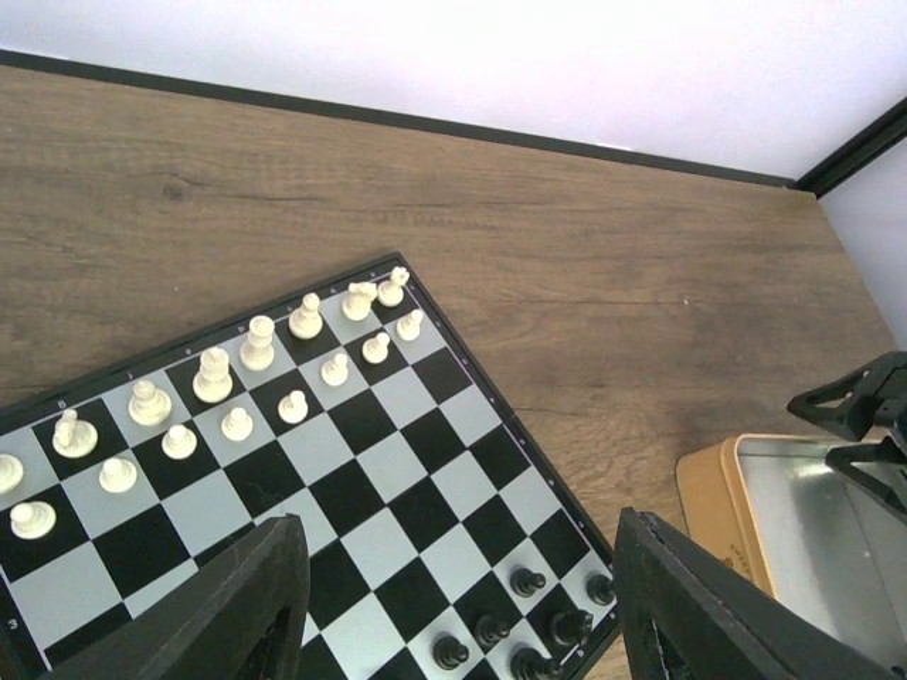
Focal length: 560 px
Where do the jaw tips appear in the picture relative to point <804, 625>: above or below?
above
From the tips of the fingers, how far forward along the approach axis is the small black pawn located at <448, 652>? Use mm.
roughly 118 millimeters
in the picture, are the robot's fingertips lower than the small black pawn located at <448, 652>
no
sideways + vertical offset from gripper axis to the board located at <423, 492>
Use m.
0.022 meters to the left; 0.142 meters down
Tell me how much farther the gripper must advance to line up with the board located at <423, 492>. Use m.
roughly 0.186 meters
